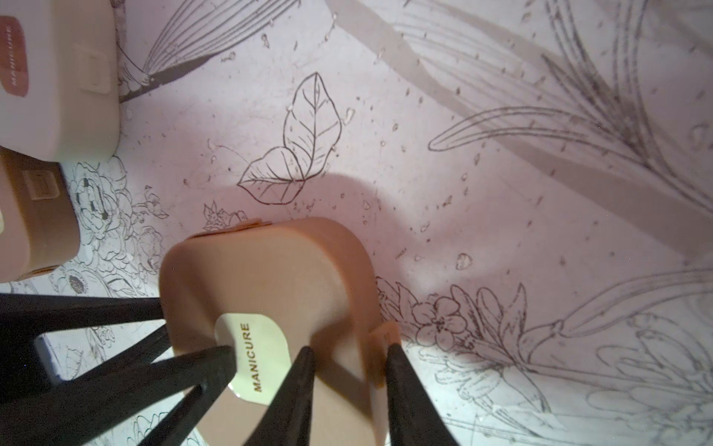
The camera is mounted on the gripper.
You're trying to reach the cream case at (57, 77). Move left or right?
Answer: Left
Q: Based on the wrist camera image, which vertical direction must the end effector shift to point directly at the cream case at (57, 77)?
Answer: Up
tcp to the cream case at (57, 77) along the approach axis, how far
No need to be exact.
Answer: 9cm
